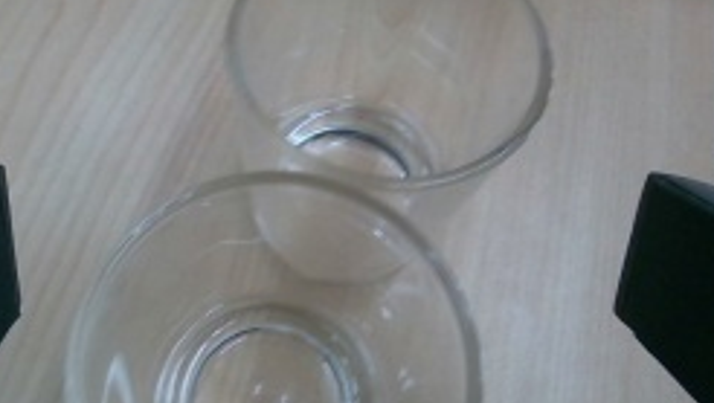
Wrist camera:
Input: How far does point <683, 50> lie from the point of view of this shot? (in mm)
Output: 266
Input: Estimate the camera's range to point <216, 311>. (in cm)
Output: 19.3
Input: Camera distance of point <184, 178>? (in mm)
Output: 215
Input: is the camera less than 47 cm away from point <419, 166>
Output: Yes
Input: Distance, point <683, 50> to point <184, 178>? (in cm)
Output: 20.1
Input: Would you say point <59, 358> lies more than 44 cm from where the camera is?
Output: No
